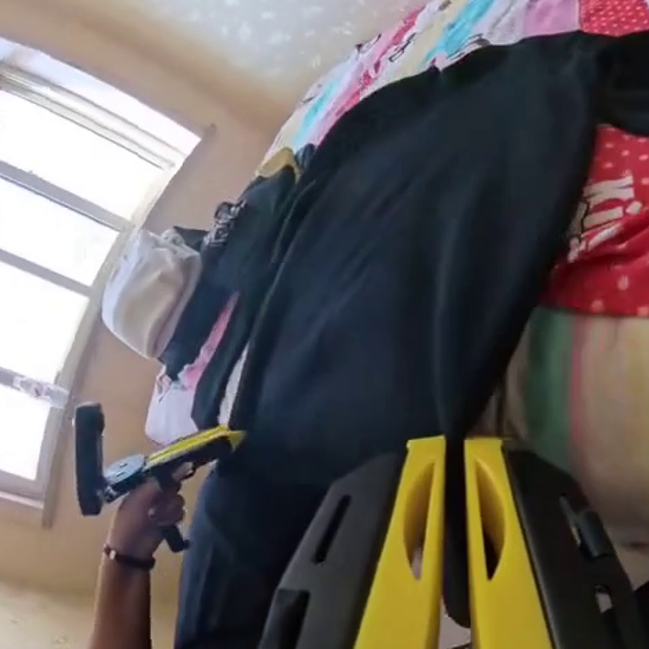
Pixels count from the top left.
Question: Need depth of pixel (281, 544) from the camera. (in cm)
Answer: 47.3 centimeters

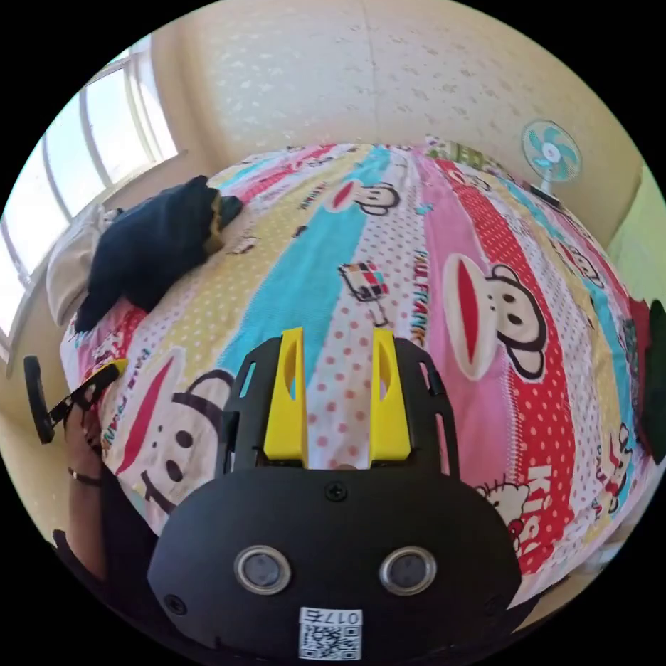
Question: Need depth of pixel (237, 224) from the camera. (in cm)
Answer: 39.4 centimeters

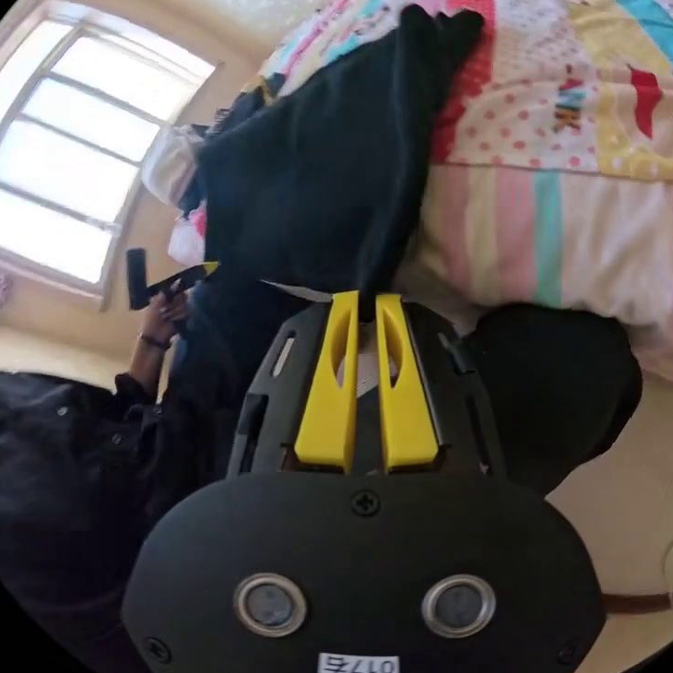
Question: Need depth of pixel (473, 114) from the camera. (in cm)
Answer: 14.1 centimeters

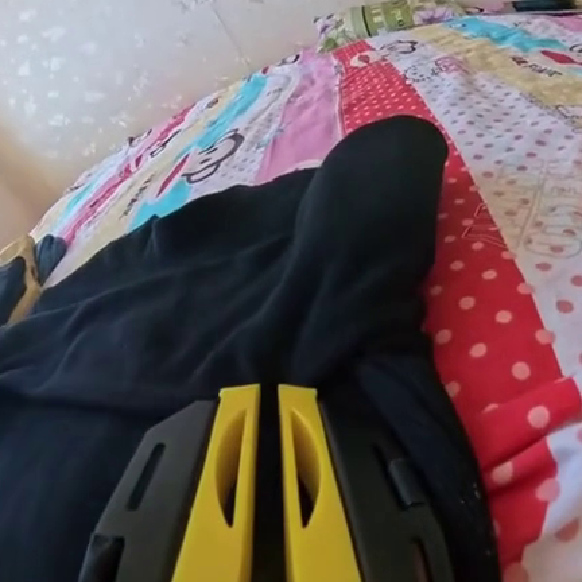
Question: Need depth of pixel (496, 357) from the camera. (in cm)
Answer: 14.2 centimeters

